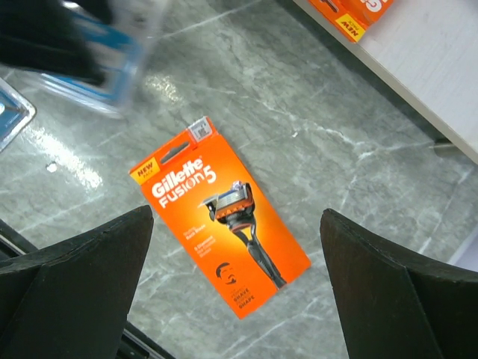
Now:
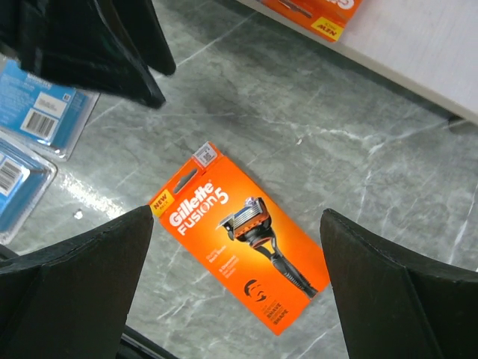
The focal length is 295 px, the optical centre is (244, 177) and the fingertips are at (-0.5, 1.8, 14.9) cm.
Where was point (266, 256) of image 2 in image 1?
[243, 241]
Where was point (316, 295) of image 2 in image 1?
[284, 285]
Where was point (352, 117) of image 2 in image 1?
[349, 120]
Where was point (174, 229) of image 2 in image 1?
[155, 200]
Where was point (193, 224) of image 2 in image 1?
[175, 198]
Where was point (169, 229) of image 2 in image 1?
[149, 199]
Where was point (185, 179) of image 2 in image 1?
[175, 150]
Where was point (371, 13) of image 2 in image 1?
[393, 21]
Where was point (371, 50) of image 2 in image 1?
[385, 59]
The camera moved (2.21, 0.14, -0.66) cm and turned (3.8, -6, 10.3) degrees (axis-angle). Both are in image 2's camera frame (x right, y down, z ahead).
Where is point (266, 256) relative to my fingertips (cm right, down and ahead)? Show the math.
In image 1: (243, 241)
Lens distortion: small
Without the rotation = (243, 241) rotated by (-3.8, 6, -10.3) degrees = (288, 259)
Disparity in x = 288 − 266 = 22 px
Pixels from centre = 288 − 244 = 44 px
Depth = (focal length × move right − pixels from centre × move ahead) ÷ disparity = (295 × 2.21 − 44 × (-0.66)) ÷ 22 = (651.95 − (-29.04)) ÷ 22 = 680.99 ÷ 22 = 31.0 cm
Right of the camera = (x − centre x) × depth ÷ focal length = (266 − 244) × 31.0 ÷ 295 = 2.3 cm
Down from the camera = (y − centre y) × depth ÷ focal length = (256 − 177) × 31.0 ÷ 295 = 8.3 cm
From the fingertips = (right, down, depth) − fingertips = (2.3, 8.3, 31.0) − (-0.5, 1.8, 14.9) = (2.8, 6.5, 16.1) cm
Between the fingers? no
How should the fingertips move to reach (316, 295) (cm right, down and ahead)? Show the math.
In image 1: (284, 285)
Lens distortion: small
Without the rotation = (284, 285) rotated by (-3.8, 6, -10.3) degrees = (339, 298)
Disparity in x = 339 − 316 = 23 px
Pixels from centre = 339 − 244 = 95 px
Depth = (focal length × move right − pixels from centre × move ahead) ÷ disparity = (295 × 2.21 − 95 × (-0.66)) ÷ 23 = (651.95 − (-62.7)) ÷ 23 = 714.65 ÷ 23 = 31.1 cm
Right of the camera = (x − centre x) × depth ÷ focal length = (316 − 244) × 31.1 ÷ 295 = 7.6 cm
Down from the camera = (y − centre y) × depth ÷ focal length = (295 − 177) × 31.1 ÷ 295 = 12.4 cm
From the fingertips = (right, down, depth) − fingertips = (7.6, 12.4, 31.1) − (-0.5, 1.8, 14.9) = (8.1, 10.6, 16.2) cm
Between the fingers? no
